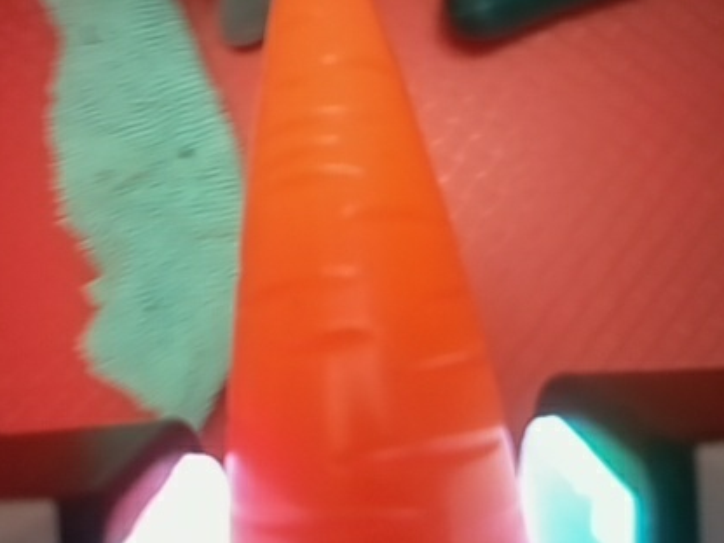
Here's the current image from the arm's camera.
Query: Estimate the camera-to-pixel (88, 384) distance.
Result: 17.8 centimeters.
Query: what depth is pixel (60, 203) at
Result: 17.4 centimeters.
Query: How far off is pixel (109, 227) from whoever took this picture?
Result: 16.2 centimeters.
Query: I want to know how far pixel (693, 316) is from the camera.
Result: 17.2 centimeters.
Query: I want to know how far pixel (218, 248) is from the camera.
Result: 15.9 centimeters.
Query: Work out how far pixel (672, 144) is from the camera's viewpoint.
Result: 17.0 centimeters.
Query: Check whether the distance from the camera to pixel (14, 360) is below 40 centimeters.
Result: Yes.
